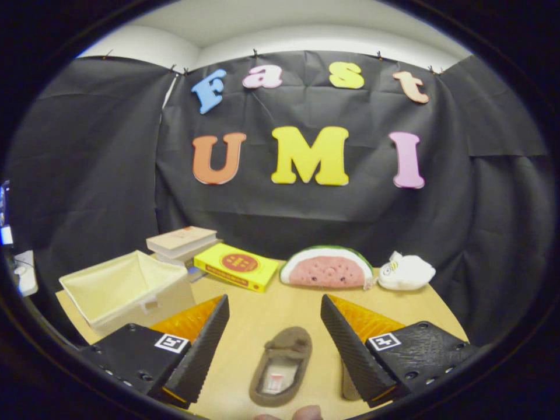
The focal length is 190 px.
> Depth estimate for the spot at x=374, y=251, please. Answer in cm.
Somewhere near 81.1 cm.
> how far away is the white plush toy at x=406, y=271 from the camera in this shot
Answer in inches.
Somewhere near 18.1 in.
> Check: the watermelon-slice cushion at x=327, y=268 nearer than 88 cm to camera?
yep
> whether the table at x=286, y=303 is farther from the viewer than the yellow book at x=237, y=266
nope
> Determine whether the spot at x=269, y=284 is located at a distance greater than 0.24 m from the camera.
yep
